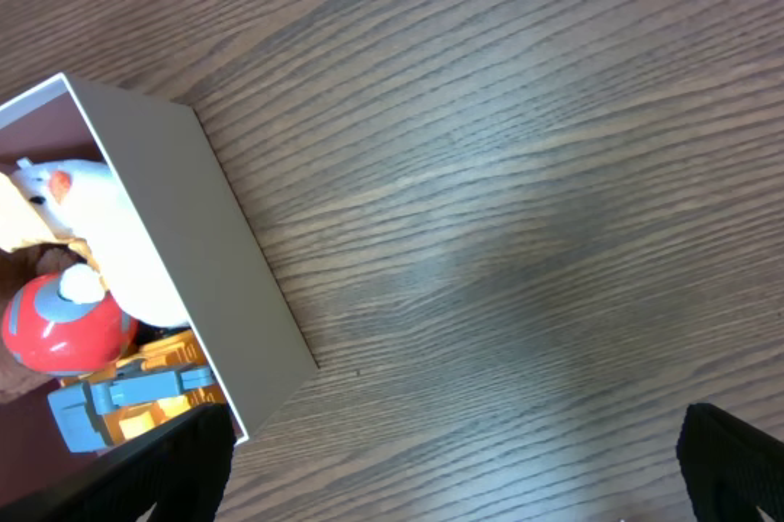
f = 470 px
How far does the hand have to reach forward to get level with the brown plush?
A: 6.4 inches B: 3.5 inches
A
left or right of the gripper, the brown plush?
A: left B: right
A
